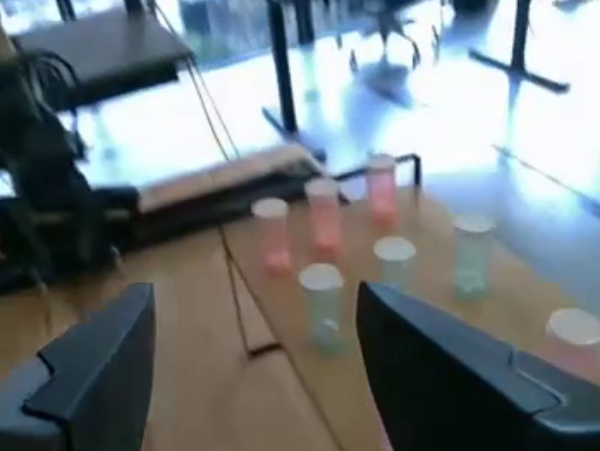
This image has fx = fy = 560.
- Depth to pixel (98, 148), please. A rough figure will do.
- 309 cm
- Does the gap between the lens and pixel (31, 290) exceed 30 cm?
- Yes
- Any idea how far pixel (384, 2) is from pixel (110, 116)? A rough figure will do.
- 180 cm
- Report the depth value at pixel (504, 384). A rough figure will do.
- 7 cm
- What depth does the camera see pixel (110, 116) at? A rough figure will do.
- 347 cm
